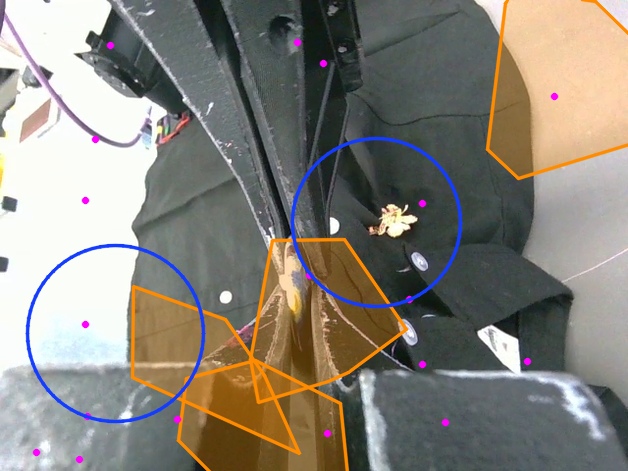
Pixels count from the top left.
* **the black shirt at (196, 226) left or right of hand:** left
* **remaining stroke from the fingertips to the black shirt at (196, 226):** 8.3 inches
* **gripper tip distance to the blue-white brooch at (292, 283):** 1.1 inches
